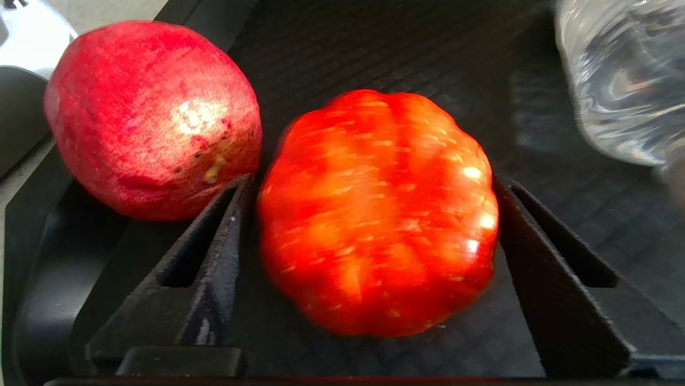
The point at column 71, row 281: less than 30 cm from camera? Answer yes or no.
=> yes
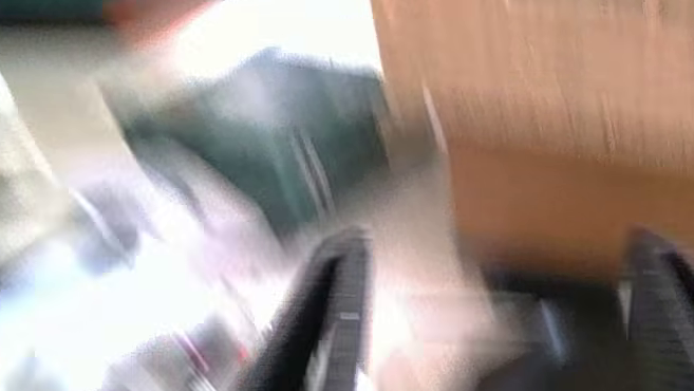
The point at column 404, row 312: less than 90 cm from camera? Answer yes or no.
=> yes
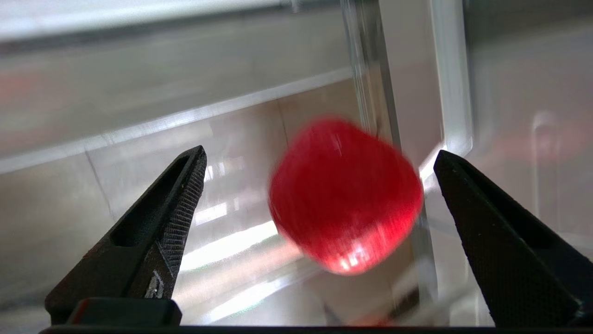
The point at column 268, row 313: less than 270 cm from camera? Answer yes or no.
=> yes
